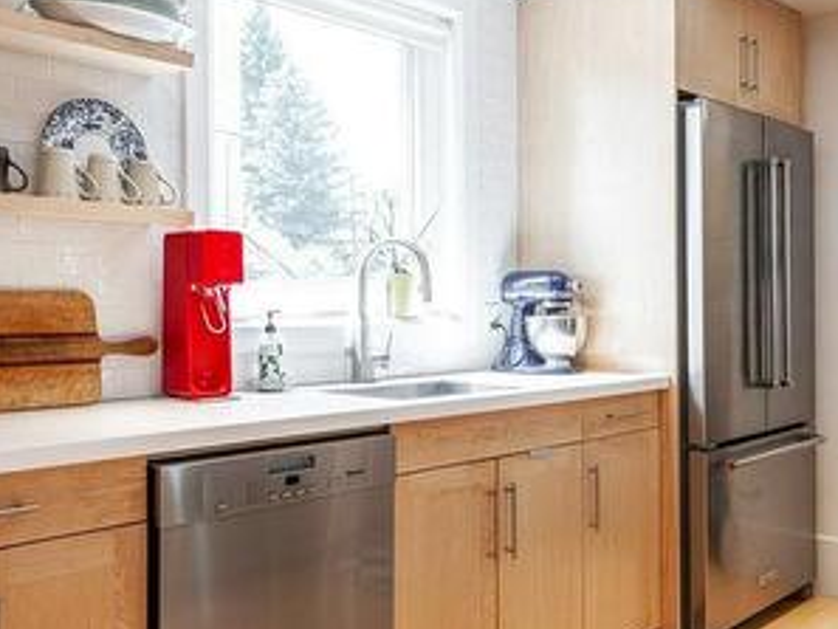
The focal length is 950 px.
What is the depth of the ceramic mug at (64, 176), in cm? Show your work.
Endpoints: (60, 146), (60, 198)
Physical size ≈ 11.8 cm
Size in pixels = 198 - 146 = 52 px
Depth = focal length * physical size / size in pixels = 950 * 11.8 / 52 = 215.6 cm
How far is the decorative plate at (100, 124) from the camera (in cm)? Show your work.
Endpoints: (40, 128), (148, 152)
Physical size ≈ 27.0 cm
Size in pixels = sqrt((148 - 40)^2 + (152 - 128)^2) = 111 px
Depth = focal length * physical size / size in pixels = 950 * 27.0 / 111 = 231.1 cm
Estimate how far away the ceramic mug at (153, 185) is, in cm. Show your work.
Endpoints: (124, 189), (176, 190)
Physical size ≈ 12.7 cm
Size in pixels = sqrt((176 - 124)^2 + (190 - 189)^2) = 52 px
Depth = focal length * physical size / size in pixels = 950 * 12.7 / 52 = 232.0 cm
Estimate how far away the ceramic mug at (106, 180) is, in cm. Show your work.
Endpoints: (104, 153), (104, 202)
Physical size ≈ 11.8 cm
Size in pixels = 202 - 153 = 49 px
Depth = focal length * physical size / size in pixels = 950 * 11.8 / 49 = 228.8 cm
